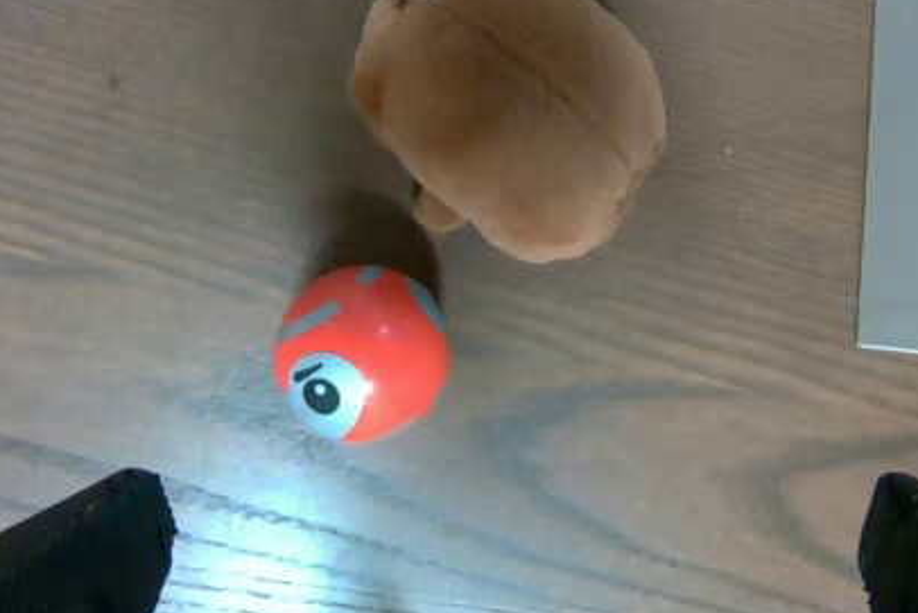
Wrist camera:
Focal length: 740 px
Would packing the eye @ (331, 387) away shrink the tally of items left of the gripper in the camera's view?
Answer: yes
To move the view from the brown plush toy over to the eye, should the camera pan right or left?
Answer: left
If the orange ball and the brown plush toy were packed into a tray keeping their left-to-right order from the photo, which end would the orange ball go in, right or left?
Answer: left
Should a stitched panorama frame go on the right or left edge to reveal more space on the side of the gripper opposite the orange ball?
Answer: right
